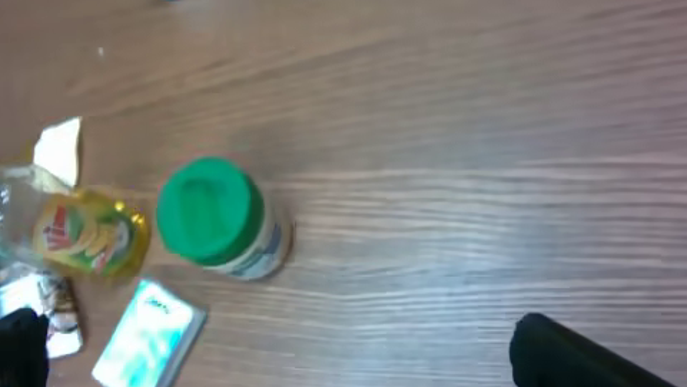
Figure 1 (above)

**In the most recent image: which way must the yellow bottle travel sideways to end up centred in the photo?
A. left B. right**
B

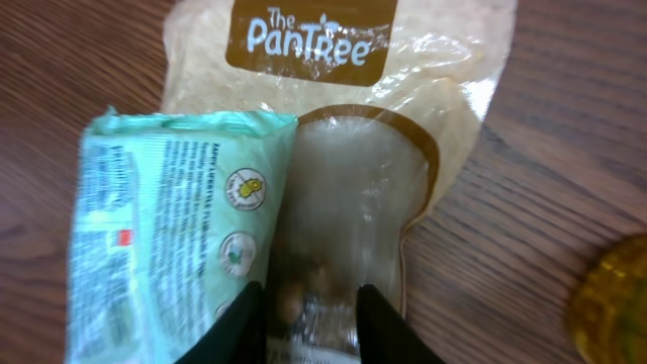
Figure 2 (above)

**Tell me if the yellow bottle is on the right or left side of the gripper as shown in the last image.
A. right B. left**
A

